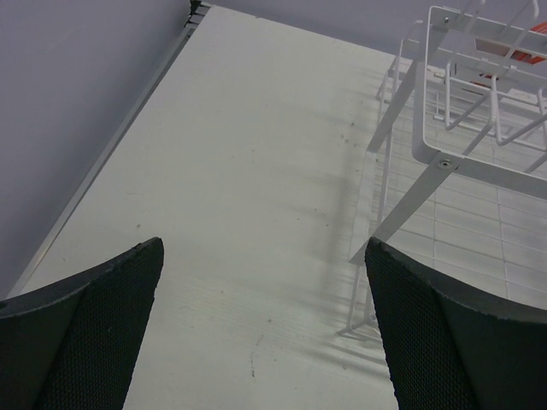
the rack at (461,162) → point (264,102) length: 15.1 inches
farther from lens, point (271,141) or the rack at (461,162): point (271,141)
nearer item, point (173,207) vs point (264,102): point (173,207)
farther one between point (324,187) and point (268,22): point (268,22)
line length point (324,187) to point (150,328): 10.7 inches
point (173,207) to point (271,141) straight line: 6.6 inches
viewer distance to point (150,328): 13.7 inches
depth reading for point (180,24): 24.8 inches
